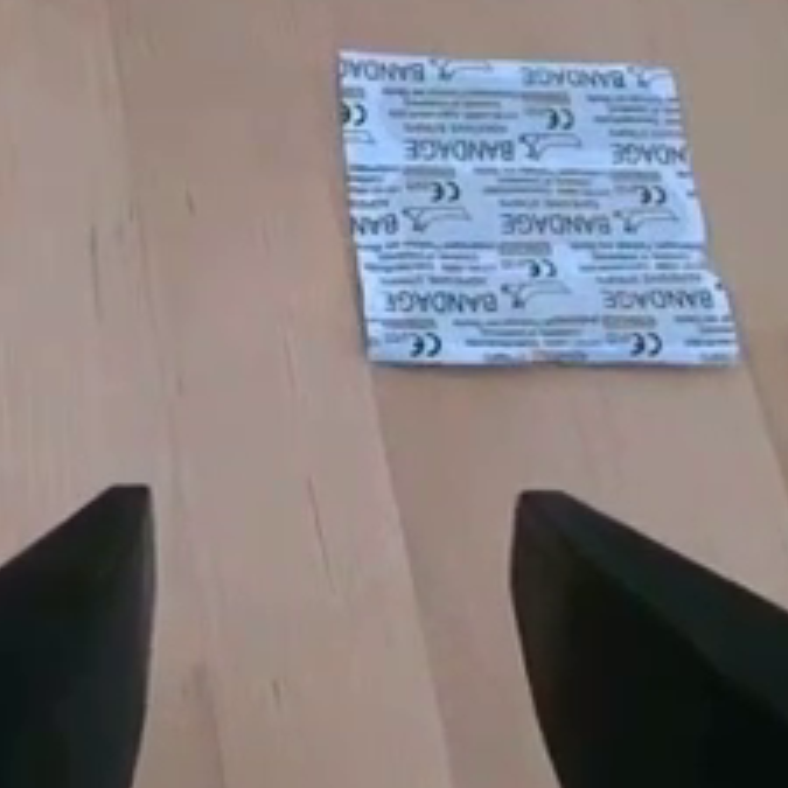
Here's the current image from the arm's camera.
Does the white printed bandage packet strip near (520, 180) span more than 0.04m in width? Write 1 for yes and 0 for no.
1
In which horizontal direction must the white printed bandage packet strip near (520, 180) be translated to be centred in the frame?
left
